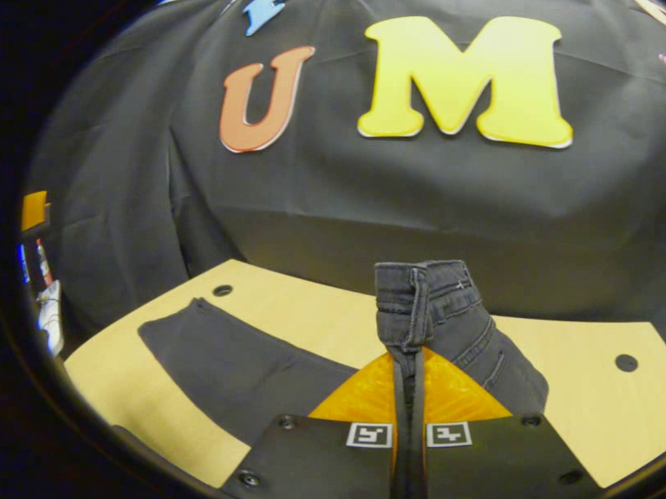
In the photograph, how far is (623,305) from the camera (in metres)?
0.341

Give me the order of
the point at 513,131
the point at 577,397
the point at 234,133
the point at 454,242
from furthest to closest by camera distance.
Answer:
the point at 234,133
the point at 454,242
the point at 513,131
the point at 577,397

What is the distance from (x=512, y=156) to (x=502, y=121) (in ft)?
0.274

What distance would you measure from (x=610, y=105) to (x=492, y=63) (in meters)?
0.269

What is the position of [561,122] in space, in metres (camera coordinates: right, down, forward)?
(0.402, -0.280, 0.298)

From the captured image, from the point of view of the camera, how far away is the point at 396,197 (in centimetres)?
51.5

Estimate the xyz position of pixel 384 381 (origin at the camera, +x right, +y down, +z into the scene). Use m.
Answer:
(0.019, 0.068, 0.103)

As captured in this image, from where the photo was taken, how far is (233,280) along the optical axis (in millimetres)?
791

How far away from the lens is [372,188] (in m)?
0.532

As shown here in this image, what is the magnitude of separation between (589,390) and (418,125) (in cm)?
64.9

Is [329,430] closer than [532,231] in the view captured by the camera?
Yes

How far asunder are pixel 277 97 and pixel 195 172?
46.2 centimetres

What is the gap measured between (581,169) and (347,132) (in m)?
0.492

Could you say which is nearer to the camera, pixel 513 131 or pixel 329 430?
pixel 329 430

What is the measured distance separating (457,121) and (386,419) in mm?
524

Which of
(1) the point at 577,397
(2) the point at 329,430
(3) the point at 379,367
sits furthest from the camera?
(1) the point at 577,397

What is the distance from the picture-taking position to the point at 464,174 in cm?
43.6

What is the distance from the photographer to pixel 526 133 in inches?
13.63

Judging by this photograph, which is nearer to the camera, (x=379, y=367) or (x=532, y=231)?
(x=379, y=367)

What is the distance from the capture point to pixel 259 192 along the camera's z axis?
2.282 ft

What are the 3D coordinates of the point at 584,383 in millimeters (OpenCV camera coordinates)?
(391, 273, 231)

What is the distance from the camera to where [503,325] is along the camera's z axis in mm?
457

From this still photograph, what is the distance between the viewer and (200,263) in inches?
40.09
